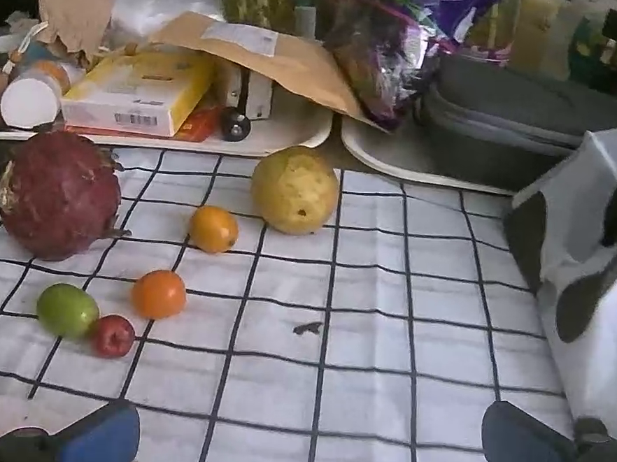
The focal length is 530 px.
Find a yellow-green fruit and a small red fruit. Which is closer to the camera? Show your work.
Yellow-green fruit: at (295, 189), depth ≈ 30.4 cm
Small red fruit: at (115, 335), depth ≈ 24.6 cm
Comparison: 24.6 < 30.4
Closer: small red fruit
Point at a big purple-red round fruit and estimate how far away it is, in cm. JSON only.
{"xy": [59, 196], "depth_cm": 26.3}
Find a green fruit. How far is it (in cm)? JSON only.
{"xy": [68, 309], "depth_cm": 24.7}
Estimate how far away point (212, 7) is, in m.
0.463
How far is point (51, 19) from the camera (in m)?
0.380
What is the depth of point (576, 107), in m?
0.353
